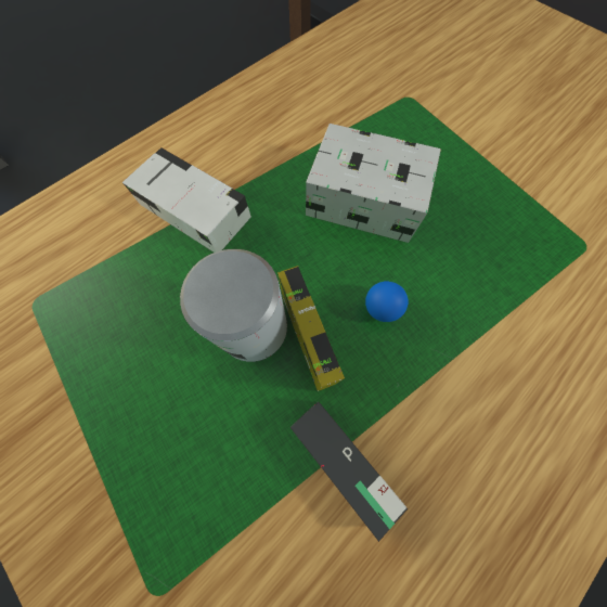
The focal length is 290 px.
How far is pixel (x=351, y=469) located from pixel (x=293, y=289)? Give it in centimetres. 16
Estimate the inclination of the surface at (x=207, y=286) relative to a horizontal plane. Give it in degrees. 0
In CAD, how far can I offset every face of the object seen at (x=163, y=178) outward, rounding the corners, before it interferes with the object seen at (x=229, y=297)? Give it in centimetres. 7
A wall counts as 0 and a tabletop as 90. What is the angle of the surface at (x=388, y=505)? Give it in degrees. 90
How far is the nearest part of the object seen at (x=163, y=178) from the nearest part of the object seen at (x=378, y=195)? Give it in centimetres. 7
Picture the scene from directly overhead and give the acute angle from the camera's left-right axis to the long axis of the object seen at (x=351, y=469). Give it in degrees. 49
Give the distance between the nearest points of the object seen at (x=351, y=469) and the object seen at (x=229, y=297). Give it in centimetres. 7
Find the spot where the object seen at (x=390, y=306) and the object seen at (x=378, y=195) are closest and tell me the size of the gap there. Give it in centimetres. 7
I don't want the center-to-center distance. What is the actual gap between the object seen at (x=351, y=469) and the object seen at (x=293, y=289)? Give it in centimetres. 1
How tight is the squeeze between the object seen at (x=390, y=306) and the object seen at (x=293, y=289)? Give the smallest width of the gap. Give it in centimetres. 6
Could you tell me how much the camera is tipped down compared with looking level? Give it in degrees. 70
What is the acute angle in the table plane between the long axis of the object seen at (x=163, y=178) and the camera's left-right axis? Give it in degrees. 34
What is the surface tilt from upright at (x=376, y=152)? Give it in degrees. 90
